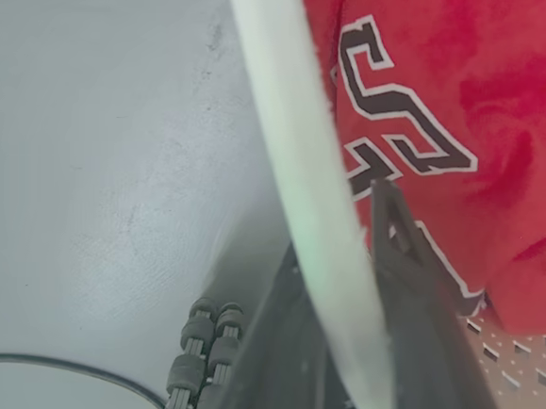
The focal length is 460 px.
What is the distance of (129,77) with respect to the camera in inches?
14.45

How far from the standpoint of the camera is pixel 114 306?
1.411 ft

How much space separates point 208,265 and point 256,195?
74mm

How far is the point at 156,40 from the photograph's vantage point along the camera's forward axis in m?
0.356

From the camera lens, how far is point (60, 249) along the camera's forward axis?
1.371 ft

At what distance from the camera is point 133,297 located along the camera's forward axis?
426mm

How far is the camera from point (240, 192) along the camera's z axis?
1.269 ft

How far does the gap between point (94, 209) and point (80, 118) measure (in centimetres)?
7.3

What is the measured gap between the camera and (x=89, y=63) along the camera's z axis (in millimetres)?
368

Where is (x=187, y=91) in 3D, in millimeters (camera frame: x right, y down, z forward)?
(-64, -86, 365)

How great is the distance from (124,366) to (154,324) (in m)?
0.049

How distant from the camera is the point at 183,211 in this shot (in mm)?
397

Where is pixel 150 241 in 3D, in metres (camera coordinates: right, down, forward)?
(-0.097, 0.029, 0.408)

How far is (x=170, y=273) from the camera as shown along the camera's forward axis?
0.416 meters

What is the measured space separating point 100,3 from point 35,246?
201mm

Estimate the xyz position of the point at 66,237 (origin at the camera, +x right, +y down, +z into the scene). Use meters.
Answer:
(-0.163, 0.025, 0.414)
